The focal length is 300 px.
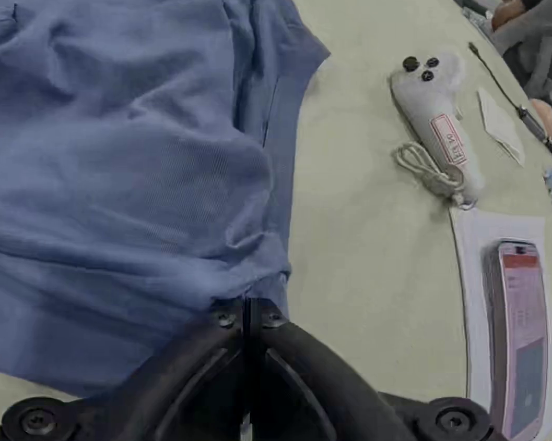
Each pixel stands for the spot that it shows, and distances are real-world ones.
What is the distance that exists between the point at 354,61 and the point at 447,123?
92mm

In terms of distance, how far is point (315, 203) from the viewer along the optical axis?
0.15 metres

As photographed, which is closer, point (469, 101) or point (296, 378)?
point (296, 378)

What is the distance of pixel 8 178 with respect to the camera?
9.0 cm

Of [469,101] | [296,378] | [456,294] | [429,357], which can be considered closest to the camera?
[296,378]

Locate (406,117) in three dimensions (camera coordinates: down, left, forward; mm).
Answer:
(-76, -103, 209)

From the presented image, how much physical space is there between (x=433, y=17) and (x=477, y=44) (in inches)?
6.03

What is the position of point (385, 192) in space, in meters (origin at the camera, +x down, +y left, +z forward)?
(-0.015, -0.066, 0.170)

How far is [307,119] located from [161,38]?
0.10 metres

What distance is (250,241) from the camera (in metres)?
0.12

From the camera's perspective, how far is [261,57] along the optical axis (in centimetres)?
15.9

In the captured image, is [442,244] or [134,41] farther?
[442,244]

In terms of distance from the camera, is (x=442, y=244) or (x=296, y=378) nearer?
(x=296, y=378)

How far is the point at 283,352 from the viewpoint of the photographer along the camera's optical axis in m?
0.08

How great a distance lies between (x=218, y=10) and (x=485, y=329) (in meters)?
0.27

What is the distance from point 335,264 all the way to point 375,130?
0.10 m

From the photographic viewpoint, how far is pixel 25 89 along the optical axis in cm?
10.5

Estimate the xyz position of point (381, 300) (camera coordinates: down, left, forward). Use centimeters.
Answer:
(4.1, -5.3, 14.2)

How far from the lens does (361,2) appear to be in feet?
0.94

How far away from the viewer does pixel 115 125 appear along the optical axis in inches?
4.47

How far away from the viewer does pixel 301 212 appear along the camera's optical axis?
144 mm

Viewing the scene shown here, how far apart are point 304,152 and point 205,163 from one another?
6.0cm

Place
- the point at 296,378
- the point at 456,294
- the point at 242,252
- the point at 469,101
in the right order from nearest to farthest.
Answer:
the point at 296,378, the point at 242,252, the point at 456,294, the point at 469,101
